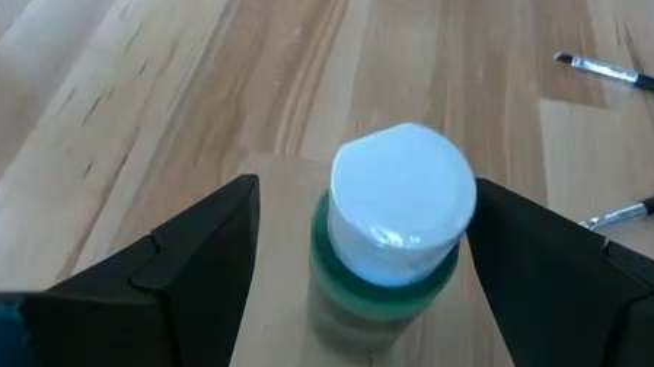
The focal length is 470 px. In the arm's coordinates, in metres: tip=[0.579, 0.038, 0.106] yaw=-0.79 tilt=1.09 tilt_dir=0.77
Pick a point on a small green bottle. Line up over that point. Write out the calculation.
Small green bottle: at (391, 241)
Going straight down, the gripper lands at: (365, 206)
Gap right in the image ~ 0.001 m
Gap up in the image ~ -0.021 m
Image right, in the arm's axes = (cos(yaw), sin(yaw)) = (cos(-0.79), sin(-0.79)) = (0.704, -0.710)
Image up, in the arm's axes = (-sin(yaw), cos(yaw)) = (0.710, 0.704)
Move = gap right * image right + gap up * image up = 0.001 * (0.704, -0.710) + (-0.021) * (0.710, 0.704) = (-0.014, -0.015) m
Target = tip + move = (0.579, 0.038) + (-0.014, -0.015) = (0.565, 0.023) m
Length of the move = sqrt((-0.014)**2 + (-0.015)**2) = 0.021 m
Lined up already (within 0.02 m)? 0.021 >= 0.02, so no
